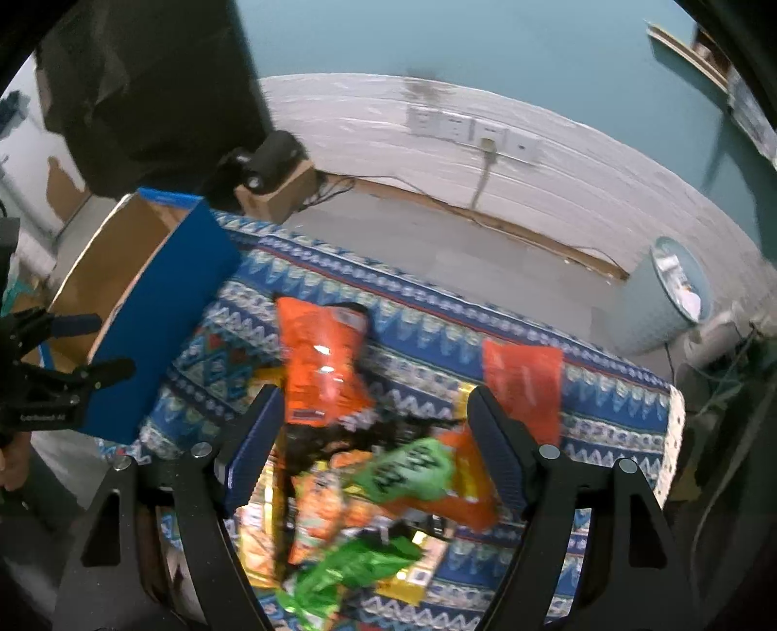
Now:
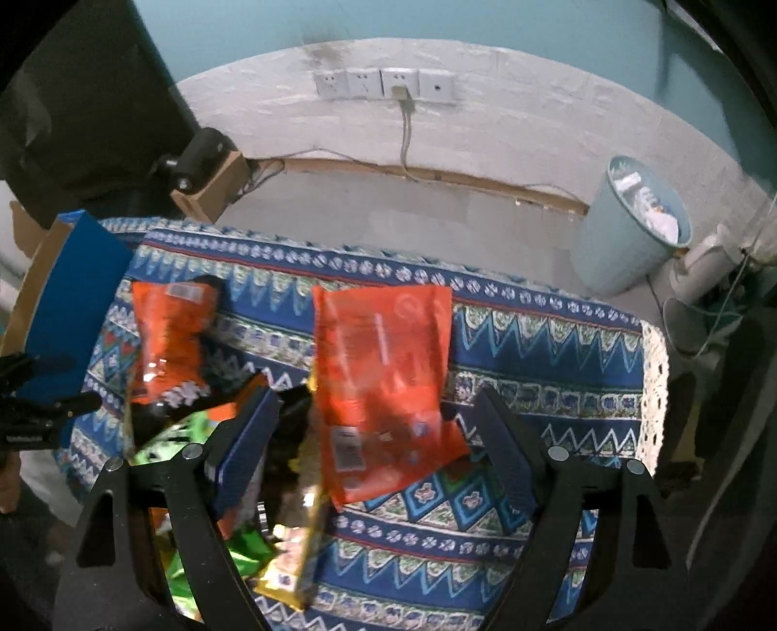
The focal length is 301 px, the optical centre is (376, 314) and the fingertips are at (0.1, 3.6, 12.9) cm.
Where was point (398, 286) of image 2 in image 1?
[532, 345]
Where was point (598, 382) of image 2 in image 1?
[640, 425]
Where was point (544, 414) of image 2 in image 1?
[607, 444]
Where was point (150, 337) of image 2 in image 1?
[327, 361]
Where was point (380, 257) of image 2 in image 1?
[515, 318]
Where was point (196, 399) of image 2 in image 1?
[373, 424]
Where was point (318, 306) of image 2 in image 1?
[487, 355]
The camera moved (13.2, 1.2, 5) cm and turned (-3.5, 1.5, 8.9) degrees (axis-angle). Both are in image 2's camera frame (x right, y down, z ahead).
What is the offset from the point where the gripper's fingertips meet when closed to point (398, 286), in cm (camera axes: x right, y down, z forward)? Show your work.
In image 1: (532, 345)
Lens distortion: too large to triangulate
Depth by eye ~ 21.3 cm
Right of the camera = (x - centre x) * depth / focal length = (398 - 376) * 21.3 / 301 = 1.6 cm
Down from the camera = (y - centre y) * depth / focal length = (286 - 314) * 21.3 / 301 = -2.0 cm
Offset = (right, down, depth) - fingertips = (1.6, -2.0, 21.3) - (0.1, 3.6, 12.9) = (1.5, -5.6, 8.4) cm
Between the fingers? no
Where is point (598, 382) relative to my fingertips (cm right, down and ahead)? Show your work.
In image 1: (640, 425)
Lens distortion: too large to triangulate
Depth by eye ~ 18.5 cm
Right of the camera ~ 17.6 cm
Down from the camera ~ 5.4 cm
Offset = (right, down, depth) - fingertips = (17.6, 5.4, 18.5) - (0.1, 3.6, 12.9) = (17.5, 1.8, 5.6) cm
Between the fingers? no
